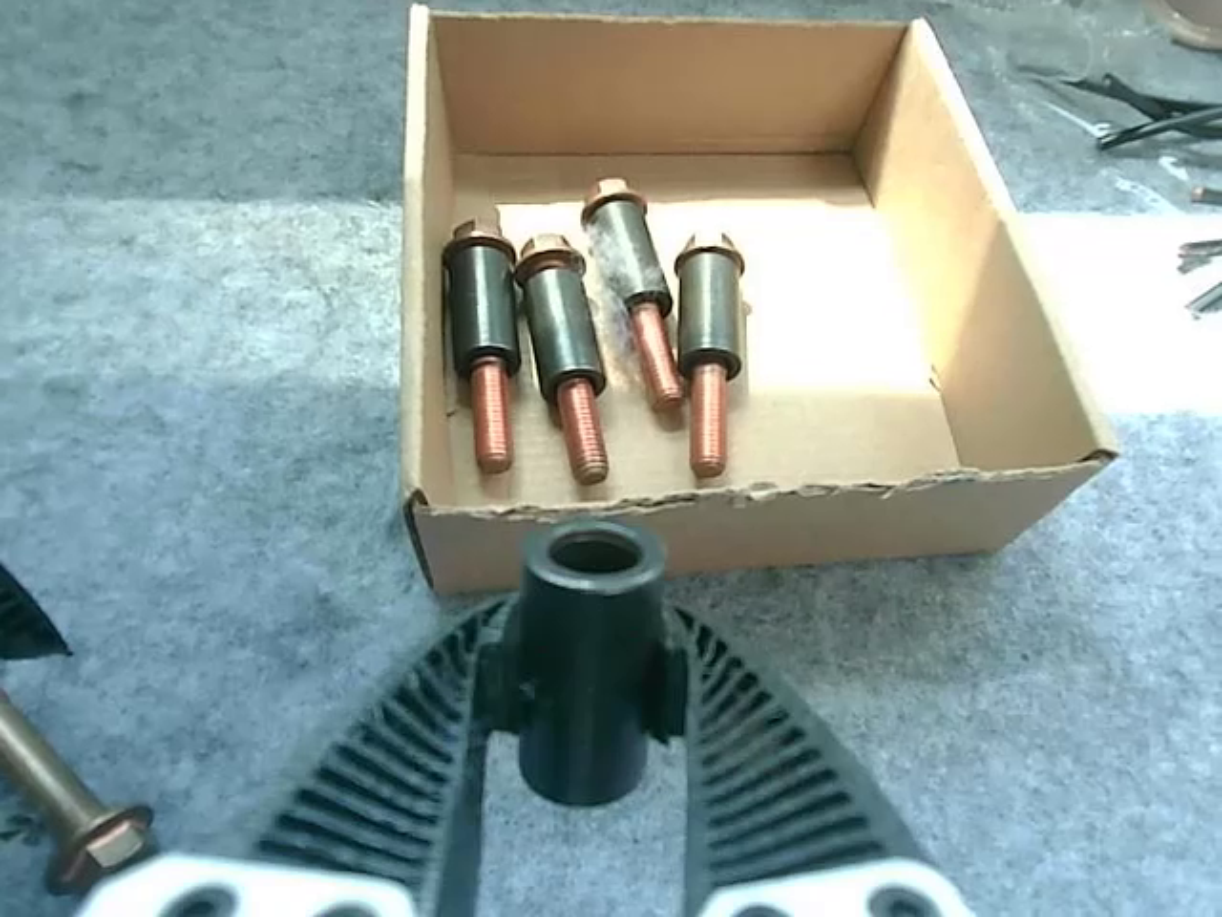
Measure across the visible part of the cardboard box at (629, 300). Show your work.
Physical size ≈ 15.2 cm
Endpoints: (401, 300), (1047, 300)
Size in the image = 1047 − 401 = 646 px
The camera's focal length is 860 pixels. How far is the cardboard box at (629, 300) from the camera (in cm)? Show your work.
Distance from the camera = focal length × physical size / size in the image = 860 × 15.2 / 646 = 20.2 cm
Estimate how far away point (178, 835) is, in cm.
17.7
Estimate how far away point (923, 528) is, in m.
0.208
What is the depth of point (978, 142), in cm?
23.7
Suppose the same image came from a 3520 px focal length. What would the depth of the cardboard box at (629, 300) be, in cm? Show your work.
Distance from the camera = focal length × physical size / size in the image = 3520 × 15.2 / 646 = 82.8 cm
